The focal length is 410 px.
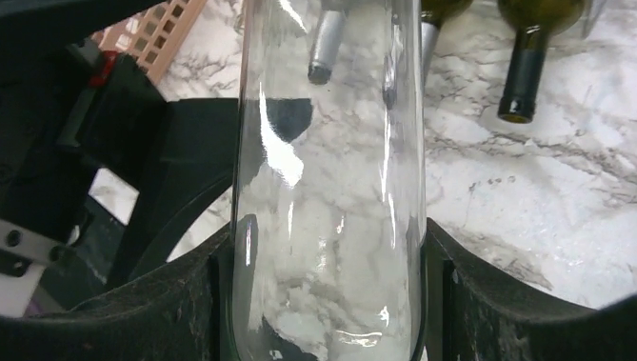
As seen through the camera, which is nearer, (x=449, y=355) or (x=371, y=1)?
(x=449, y=355)

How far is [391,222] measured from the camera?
0.114 m

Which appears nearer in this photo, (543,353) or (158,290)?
(543,353)

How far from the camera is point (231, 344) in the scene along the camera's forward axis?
0.111 m

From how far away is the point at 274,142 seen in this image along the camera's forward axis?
0.378 feet

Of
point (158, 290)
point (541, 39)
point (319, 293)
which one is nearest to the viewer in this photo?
point (158, 290)

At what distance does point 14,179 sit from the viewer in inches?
6.25

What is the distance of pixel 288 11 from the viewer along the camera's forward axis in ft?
0.392

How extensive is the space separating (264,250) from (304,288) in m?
0.015

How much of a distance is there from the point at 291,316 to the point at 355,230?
0.027 m

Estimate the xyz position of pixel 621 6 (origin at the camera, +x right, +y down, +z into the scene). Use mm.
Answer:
(276, -159, 349)

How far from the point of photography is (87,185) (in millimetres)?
187

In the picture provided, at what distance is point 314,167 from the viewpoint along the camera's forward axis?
11.2cm

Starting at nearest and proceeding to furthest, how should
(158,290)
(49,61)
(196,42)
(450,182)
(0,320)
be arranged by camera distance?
1. (0,320)
2. (158,290)
3. (49,61)
4. (450,182)
5. (196,42)

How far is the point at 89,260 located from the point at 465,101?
0.473 m

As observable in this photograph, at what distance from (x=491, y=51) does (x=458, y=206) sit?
6.04 inches

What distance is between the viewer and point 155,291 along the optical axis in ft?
0.276

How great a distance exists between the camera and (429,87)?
0.402 meters

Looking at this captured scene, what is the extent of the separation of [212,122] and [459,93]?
0.270 meters

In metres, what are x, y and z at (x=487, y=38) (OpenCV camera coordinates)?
(0.166, -0.139, 0.388)

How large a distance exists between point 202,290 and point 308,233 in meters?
0.030

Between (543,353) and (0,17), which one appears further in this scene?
(0,17)

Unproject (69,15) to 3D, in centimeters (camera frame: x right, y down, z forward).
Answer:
(-6.3, -4.2, 10.8)
